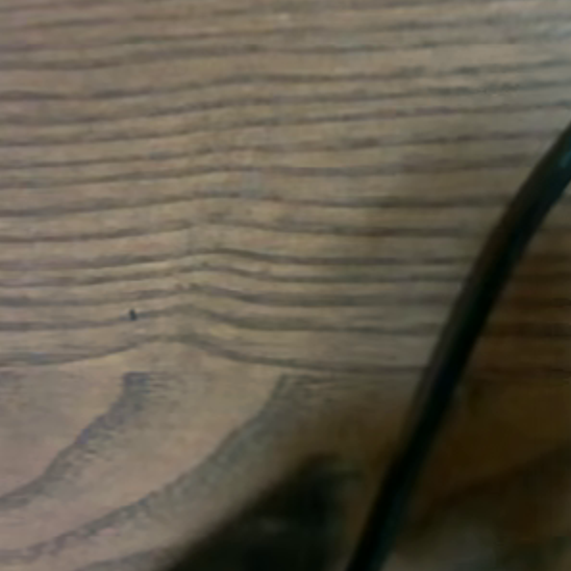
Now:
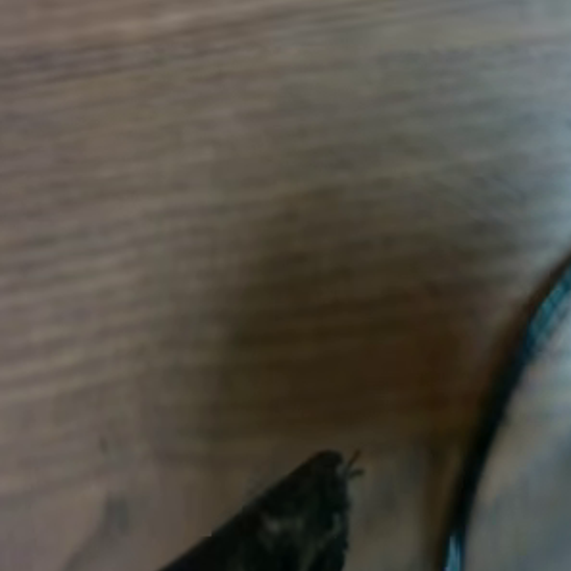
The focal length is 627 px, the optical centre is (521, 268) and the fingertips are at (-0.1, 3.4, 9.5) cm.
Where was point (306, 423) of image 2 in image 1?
[341, 330]
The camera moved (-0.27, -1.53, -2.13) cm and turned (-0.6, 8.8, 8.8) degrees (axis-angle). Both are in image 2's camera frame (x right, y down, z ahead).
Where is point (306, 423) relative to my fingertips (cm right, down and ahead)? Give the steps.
Match in image 1: (341, 330)
Lens distortion: small
With the camera's turn undone = (341, 330) rotated by (0.6, -8.8, -8.8) degrees = (244, 363)
Shift in x = 244 - 306 = -62 px
Pixels from centre = 244 - 521 = -277 px
Depth = (focal length * move right - pixels from centre * move ahead) / shift = (627 * (-0.27) - (-277) * (-2.13)) / (-62) = (-169.29 - 590.01) / (-62) = -759.3 / (-62) = 12.2 cm
Right of the camera = (x - centre x) * depth / focal length = (306 - 521) * 12.2 / 627 = -4.2 cm
Down from the camera = (y - centre y) * depth / focal length = (423 - 268) * 12.2 / 627 = 3.0 cm
From the fingertips = (right, down, depth) - fingertips = (-4.2, 3.0, 12.2) - (-0.1, 3.4, 9.5) = (-4.1, -0.4, 2.7) cm
Between the fingers? no
